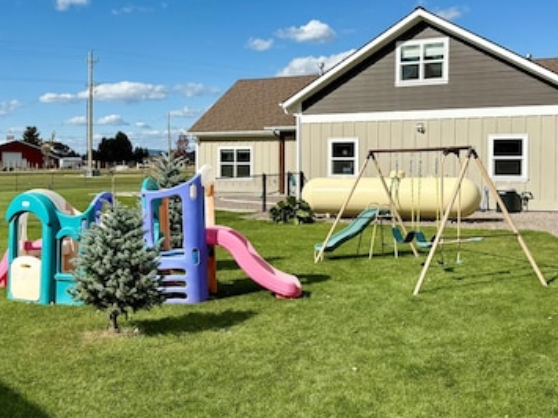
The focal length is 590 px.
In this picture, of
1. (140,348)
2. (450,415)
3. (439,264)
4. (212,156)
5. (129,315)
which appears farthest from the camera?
(212,156)

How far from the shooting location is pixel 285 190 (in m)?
26.6

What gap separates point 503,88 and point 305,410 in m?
16.9

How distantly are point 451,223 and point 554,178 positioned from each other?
14.7 ft

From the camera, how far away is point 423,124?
20.2 meters

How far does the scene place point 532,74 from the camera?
62.4 feet

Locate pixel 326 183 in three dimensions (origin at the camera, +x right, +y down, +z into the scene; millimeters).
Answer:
(1472, -835, 18947)

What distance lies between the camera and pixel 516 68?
63.0ft

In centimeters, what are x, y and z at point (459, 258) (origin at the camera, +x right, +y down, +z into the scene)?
(352, 96, 1200)

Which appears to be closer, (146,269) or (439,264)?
(146,269)

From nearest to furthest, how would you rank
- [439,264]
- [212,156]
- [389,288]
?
[389,288]
[439,264]
[212,156]

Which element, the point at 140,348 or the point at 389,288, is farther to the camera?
the point at 389,288

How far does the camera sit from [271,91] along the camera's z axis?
2980 centimetres

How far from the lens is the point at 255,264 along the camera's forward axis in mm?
8858

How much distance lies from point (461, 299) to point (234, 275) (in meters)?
3.92

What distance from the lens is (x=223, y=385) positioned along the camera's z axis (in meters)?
5.45

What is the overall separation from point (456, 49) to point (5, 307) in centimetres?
1646

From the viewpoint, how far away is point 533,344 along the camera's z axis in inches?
261

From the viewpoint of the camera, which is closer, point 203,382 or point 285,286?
point 203,382

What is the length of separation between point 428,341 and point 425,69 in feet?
49.6

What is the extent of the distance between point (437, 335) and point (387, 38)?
15.2 m

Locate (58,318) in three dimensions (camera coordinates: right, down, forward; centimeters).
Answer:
(-289, 143, 769)

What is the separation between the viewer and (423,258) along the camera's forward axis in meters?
12.1
